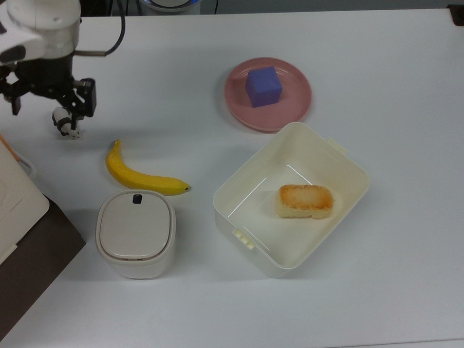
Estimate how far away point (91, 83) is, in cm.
65.2
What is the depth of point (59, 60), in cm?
58.1
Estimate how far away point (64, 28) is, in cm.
53.3
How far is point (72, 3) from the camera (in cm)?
51.9
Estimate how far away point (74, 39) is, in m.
0.564
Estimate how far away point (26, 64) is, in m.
0.577
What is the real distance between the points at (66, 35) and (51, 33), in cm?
2.1
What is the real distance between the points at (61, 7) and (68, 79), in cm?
13.9
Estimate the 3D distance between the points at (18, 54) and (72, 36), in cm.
7.1
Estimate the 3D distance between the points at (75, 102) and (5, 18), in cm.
18.3
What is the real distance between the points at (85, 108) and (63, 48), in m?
0.127
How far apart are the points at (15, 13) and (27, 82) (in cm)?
14.1
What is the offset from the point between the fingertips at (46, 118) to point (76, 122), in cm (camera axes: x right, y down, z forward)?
5.3, 0.8, -0.8
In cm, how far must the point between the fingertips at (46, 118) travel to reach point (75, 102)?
6.5
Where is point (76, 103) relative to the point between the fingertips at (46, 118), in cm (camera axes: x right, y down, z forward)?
5.7, -1.9, -2.5
